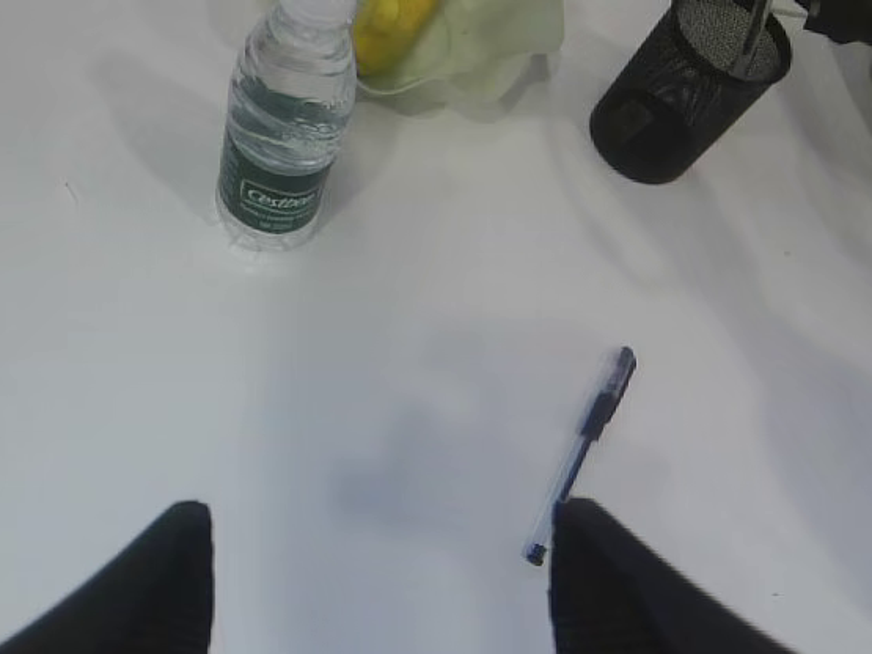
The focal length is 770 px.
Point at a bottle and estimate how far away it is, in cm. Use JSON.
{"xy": [294, 77], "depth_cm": 33.4}
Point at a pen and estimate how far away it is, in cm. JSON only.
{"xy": [605, 404], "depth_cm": 45.3}
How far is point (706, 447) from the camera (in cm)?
46.9
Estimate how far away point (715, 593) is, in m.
0.434
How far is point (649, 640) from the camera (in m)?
0.083
